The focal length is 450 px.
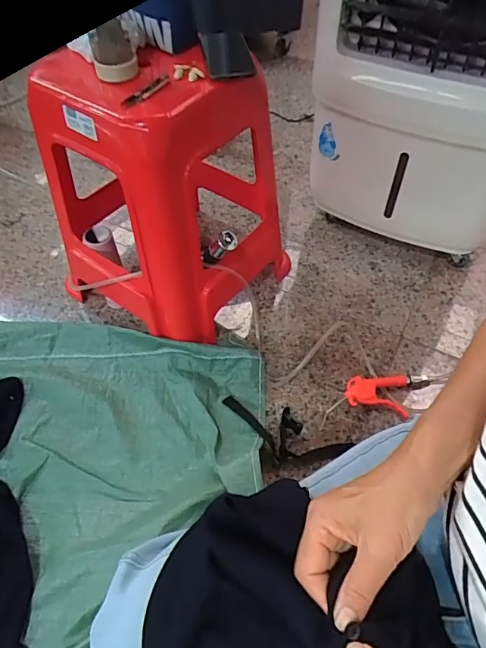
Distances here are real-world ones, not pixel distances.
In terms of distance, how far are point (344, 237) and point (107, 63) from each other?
72.6 cm

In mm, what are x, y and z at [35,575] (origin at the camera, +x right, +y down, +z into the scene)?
(-332, 403, 715)

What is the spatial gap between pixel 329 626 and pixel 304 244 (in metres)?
0.970

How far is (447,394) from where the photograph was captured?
35.3 cm

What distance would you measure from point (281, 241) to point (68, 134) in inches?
22.90

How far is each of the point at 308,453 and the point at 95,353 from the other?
19.51 inches

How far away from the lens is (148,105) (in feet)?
2.113

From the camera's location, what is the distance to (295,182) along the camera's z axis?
1.342m

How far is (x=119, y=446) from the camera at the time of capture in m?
0.844

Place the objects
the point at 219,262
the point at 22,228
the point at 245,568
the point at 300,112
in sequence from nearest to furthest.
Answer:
the point at 245,568, the point at 219,262, the point at 22,228, the point at 300,112

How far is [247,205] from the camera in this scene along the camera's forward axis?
43.84 inches

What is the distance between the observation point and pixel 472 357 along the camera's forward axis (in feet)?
1.205

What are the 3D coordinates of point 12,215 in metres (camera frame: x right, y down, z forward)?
(-0.631, -0.297, 1.225)

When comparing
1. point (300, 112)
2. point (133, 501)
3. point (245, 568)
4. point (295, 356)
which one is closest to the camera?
point (245, 568)

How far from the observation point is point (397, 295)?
1.070 meters

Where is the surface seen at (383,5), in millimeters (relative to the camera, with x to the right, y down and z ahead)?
(233, -529, 743)

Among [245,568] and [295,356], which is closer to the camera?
[245,568]

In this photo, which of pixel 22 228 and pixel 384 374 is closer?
pixel 384 374

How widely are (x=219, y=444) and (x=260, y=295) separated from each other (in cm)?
39.1

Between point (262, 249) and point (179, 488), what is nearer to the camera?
point (179, 488)

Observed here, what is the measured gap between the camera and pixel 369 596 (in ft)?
0.980

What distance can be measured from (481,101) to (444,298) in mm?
440

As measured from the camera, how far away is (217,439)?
85.4 centimetres
